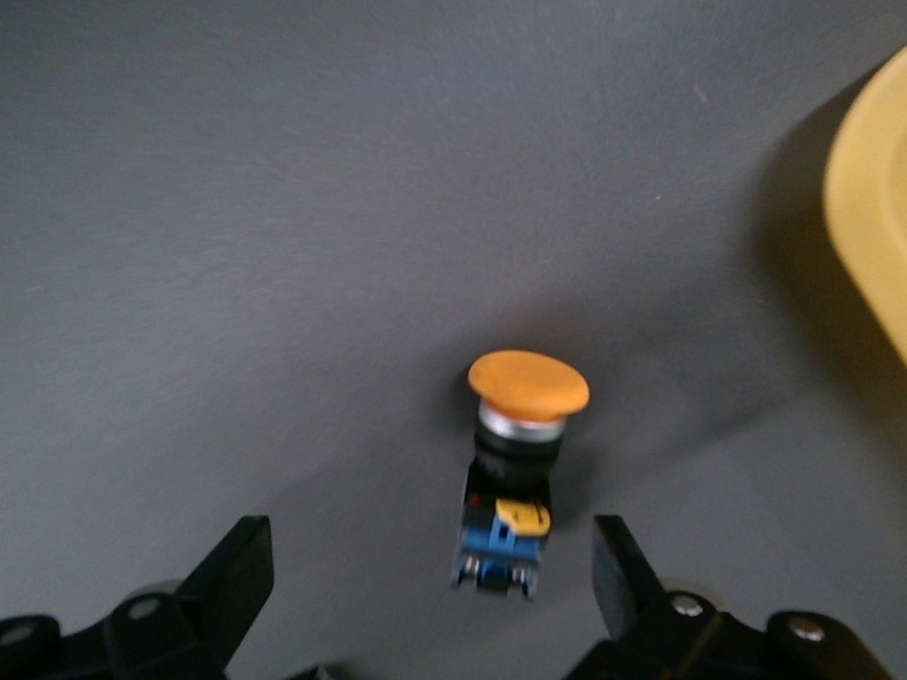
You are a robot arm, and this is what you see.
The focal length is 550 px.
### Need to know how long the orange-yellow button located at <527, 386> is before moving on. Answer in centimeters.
3.8 centimeters

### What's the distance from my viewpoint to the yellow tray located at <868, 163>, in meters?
0.135 meters

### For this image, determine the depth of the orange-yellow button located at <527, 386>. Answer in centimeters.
16.9 centimeters

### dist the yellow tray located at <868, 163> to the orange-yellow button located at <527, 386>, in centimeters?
10.5 centimeters

